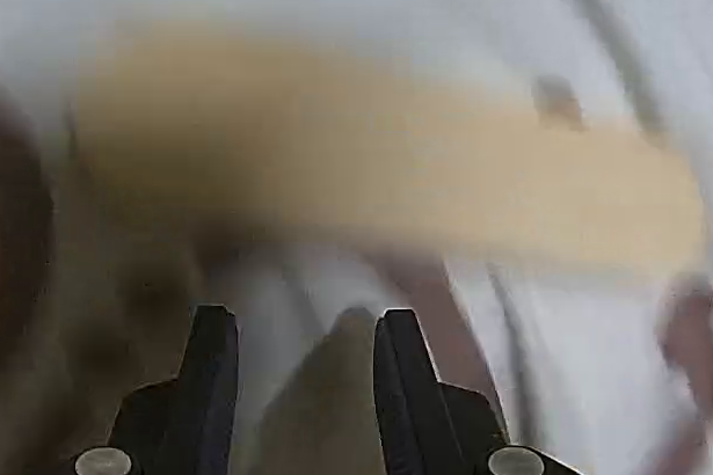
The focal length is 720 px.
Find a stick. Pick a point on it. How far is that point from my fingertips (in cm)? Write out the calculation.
Where the fingertips would meet: pixel (311, 349), depth ≈ 12.9 cm
Stick: pixel (394, 153), depth ≈ 14.4 cm
Ahead = object depth - fingertip depth = 14.4 - 12.9 = 1.5 cm
Right of the fingertips ≈ 1.7 cm
Down from the fingertips ≈ -3.6 cm
Distance = √(ahead² + right² + down²) = √(1.5² + 1.7² + (-3.6)²) = 4.3 cm
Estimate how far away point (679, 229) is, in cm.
14.9
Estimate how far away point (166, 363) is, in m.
0.13
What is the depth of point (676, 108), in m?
0.15
